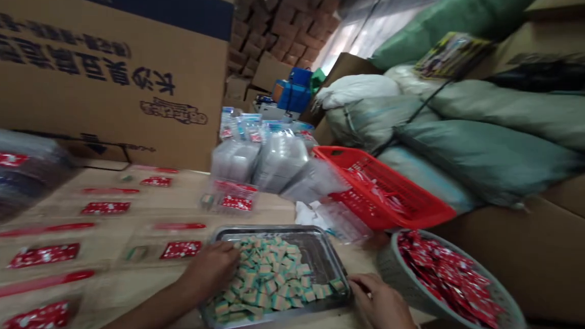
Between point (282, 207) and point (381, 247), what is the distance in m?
0.32

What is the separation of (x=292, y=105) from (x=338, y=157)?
1.15 m

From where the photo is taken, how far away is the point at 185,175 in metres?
0.47

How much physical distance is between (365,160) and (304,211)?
20.83 inches

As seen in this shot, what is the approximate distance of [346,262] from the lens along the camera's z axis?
414 millimetres

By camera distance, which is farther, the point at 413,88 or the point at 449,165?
the point at 413,88

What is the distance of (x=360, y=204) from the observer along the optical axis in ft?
1.79

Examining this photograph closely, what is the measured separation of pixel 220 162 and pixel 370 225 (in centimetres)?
50.7

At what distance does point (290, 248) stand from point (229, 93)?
305.1 centimetres

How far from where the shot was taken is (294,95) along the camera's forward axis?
1544 mm

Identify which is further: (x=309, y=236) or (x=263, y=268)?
(x=309, y=236)

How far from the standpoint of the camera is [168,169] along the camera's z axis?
0.48m

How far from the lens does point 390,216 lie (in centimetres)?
44.1

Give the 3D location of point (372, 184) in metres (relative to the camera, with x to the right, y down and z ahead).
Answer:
(0.321, 0.113, 0.717)

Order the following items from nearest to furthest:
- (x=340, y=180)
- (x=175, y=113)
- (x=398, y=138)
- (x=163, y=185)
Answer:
1. (x=175, y=113)
2. (x=163, y=185)
3. (x=340, y=180)
4. (x=398, y=138)

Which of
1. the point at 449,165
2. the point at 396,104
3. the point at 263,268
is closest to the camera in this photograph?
the point at 263,268

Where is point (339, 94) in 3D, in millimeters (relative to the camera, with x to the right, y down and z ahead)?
(302, -619, 1152)

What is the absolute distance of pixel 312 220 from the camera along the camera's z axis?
1.602ft

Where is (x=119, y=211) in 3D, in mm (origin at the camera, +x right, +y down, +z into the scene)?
(-398, 145, 313)

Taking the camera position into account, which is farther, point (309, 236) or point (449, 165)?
point (449, 165)

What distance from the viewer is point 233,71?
2.65 m

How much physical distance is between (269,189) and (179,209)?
0.880ft

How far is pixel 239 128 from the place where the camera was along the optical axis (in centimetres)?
62.8
